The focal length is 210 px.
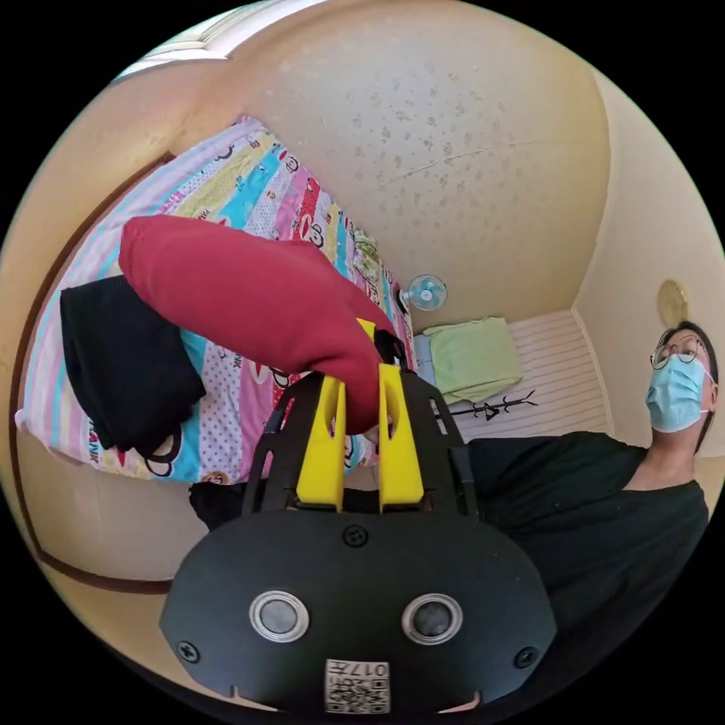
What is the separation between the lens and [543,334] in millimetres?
2129

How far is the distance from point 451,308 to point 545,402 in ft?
5.20

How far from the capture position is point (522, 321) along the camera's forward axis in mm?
2287

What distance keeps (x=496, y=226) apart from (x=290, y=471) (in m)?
1.83

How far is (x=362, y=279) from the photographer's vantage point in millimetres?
1202

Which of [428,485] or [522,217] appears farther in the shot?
[522,217]

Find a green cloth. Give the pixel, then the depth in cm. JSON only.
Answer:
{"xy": [472, 356], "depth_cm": 217.2}

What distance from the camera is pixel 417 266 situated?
161.5 cm

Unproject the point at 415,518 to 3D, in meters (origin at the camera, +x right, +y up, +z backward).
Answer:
(0.014, -0.041, -0.050)

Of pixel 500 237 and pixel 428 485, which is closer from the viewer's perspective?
pixel 428 485

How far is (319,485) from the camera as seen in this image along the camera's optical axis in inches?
2.51

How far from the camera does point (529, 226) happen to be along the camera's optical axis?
110.1 cm

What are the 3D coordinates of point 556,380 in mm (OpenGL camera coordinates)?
(2302, -122, -1937)

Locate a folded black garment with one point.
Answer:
(124, 362)

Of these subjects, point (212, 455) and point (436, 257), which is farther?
point (436, 257)

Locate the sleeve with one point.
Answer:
(242, 291)

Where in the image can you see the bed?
[249, 189]

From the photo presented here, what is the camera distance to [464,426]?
2287mm

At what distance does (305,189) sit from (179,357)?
1.03m

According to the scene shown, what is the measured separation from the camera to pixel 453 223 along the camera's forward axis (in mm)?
1204

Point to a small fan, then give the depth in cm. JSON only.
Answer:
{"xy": [425, 291], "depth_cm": 157.8}

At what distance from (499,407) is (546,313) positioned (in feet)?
4.62
